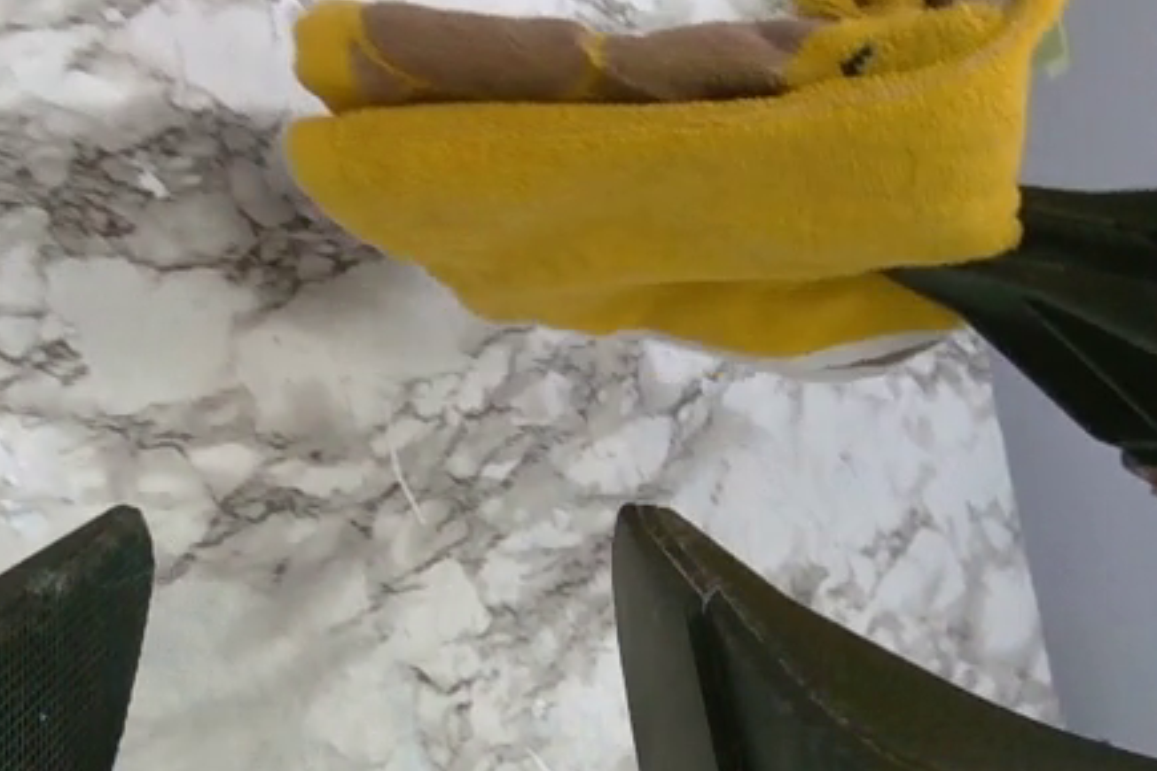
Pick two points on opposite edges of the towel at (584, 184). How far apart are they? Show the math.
Physical size ~ 14.1 cm
Opposite edges: (342, 223), (1025, 114)
Size in the image = sqrt((1025 - 342)**2 + (223 - 114)**2) = 692 px
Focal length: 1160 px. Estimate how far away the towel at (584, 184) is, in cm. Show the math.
Distance from the camera = focal length * physical size / size in the image = 1160 * 14.1 / 692 = 23.6 cm
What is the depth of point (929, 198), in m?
0.218
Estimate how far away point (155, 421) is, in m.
0.303
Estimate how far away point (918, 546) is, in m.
0.649
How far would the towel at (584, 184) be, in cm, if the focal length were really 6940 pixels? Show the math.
Distance from the camera = focal length * physical size / size in the image = 6940 * 14.1 / 692 = 141.4 cm
